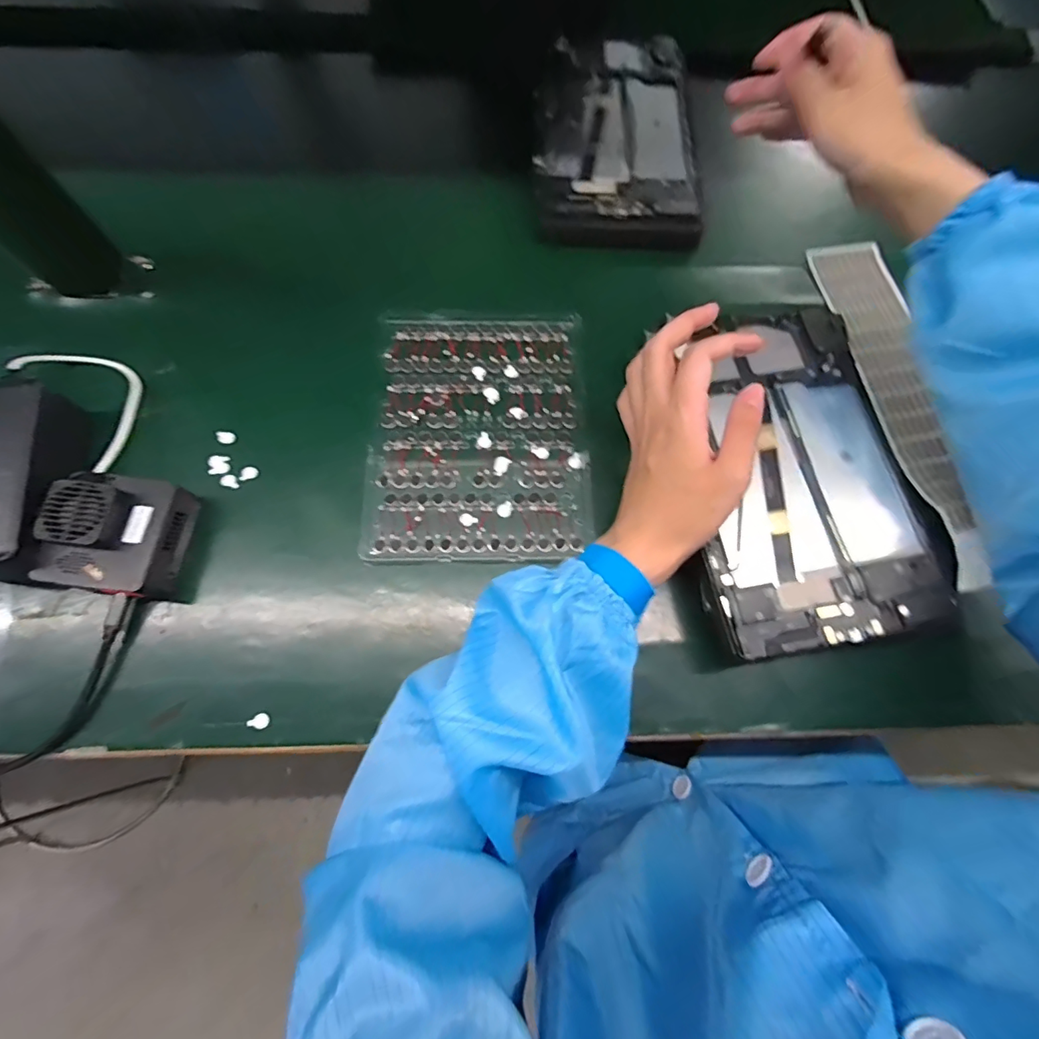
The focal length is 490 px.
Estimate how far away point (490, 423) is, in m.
0.380
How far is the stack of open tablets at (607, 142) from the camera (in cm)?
48.0
